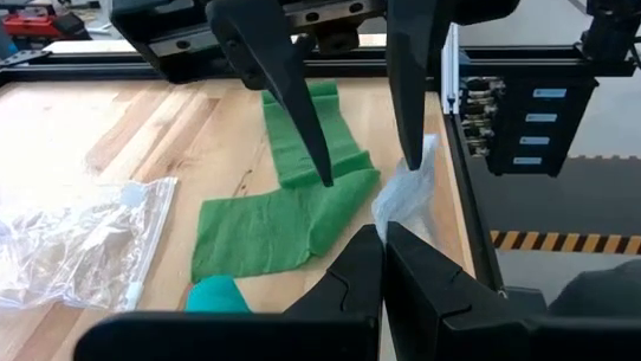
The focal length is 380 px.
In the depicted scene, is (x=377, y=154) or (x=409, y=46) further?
(x=377, y=154)

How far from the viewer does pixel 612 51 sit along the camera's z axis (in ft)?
1.68

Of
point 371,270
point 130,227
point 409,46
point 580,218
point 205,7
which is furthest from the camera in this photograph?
point 580,218

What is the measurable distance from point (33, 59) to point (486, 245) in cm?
81.8

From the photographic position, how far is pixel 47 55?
2.383 ft

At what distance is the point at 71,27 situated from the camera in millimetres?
2405

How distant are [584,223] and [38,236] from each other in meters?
1.47

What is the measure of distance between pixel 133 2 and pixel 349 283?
0.518ft

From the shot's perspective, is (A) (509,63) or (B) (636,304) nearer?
(B) (636,304)

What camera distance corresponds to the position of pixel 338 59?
23.91 inches

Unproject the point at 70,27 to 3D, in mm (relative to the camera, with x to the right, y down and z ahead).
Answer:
(-1532, -937, 2400)

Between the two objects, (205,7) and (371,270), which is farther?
(205,7)

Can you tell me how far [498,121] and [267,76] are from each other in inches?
21.33

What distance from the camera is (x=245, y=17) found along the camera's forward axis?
14.8 centimetres

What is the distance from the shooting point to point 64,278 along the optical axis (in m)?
0.34

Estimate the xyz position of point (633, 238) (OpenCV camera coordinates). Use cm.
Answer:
(102.5, 19.1, 118.8)

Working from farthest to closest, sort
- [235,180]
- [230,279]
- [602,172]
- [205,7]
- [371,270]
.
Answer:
[602,172], [235,180], [230,279], [205,7], [371,270]

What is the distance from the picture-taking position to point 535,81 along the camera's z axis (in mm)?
541

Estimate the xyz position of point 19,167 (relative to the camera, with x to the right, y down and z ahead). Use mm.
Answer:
(-368, -16, 485)

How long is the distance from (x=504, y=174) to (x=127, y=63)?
68.8cm

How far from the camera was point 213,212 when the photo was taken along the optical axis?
39.2cm

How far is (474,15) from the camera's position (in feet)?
0.62

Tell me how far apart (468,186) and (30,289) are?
16.15 inches
